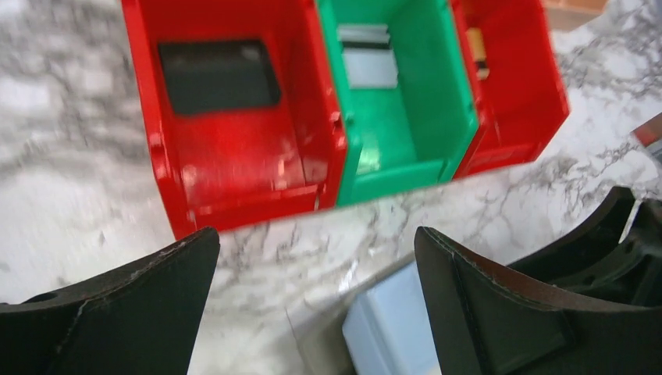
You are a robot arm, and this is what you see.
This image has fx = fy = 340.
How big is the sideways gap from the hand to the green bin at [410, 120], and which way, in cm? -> right 8.6
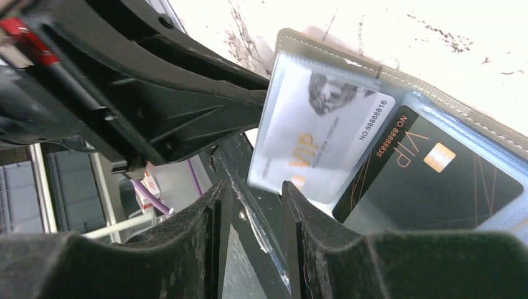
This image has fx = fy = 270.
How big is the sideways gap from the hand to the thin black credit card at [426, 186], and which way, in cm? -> right 7.7
